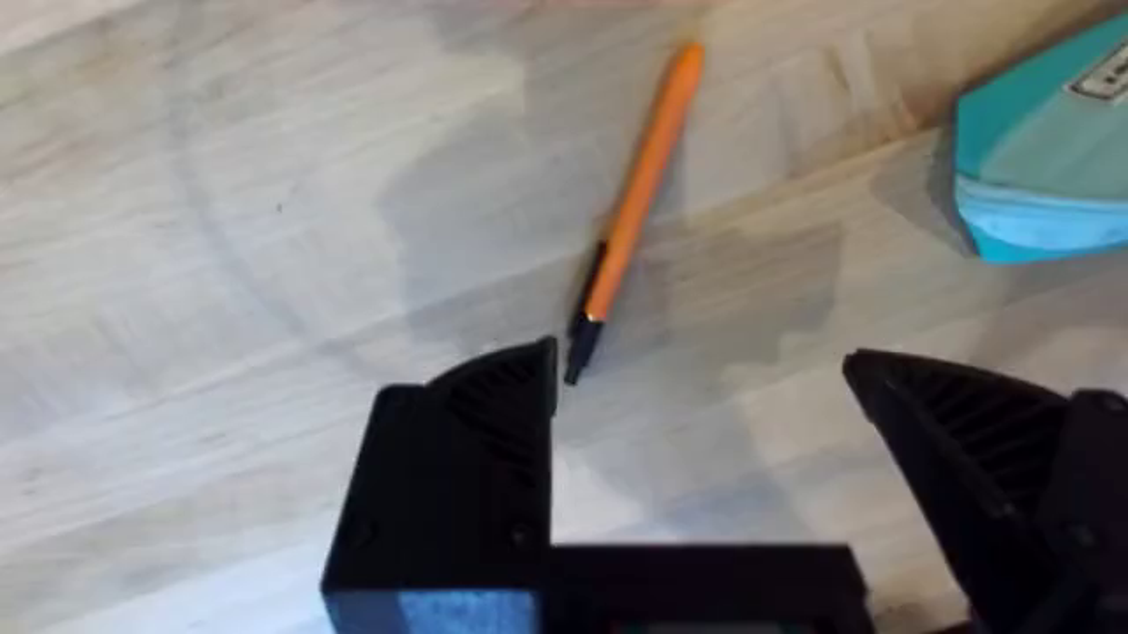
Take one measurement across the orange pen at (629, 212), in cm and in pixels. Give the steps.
Real size ≈ 14.3 cm
Endpoints: (564, 379), (696, 45)
Size in pixels = √((696 - 564)² + (379 - 45)²) = 359 px
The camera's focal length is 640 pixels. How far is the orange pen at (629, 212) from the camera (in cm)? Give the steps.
Distance = focal length · real size / size in pixels = 640 · 14.3 / 359 = 25.5 cm
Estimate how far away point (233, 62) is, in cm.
23.4
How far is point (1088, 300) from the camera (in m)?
0.30
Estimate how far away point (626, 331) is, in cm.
28.4
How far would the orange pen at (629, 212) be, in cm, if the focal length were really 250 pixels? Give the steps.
Distance = focal length · real size / size in pixels = 250 · 14.3 / 359 = 10.0 cm
